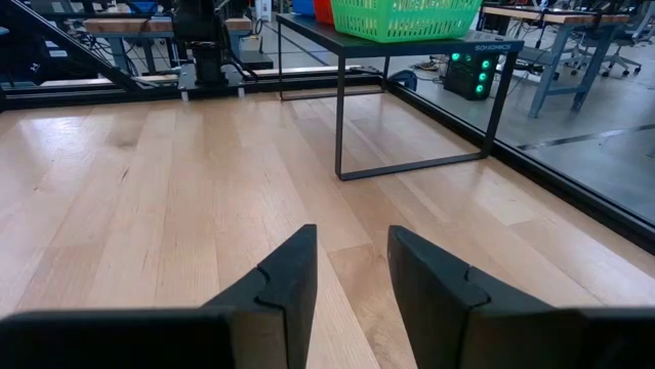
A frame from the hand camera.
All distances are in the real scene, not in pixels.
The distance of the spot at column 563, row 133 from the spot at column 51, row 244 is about 332.6 centimeters.
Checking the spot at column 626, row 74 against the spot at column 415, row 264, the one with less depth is the spot at column 415, row 264.
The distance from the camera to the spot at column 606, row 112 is 320.8 centimeters.
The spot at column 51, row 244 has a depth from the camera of 29.6 centimeters.
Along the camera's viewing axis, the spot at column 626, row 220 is 33.1 centimeters out.
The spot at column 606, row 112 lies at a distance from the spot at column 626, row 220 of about 381.9 centimeters.
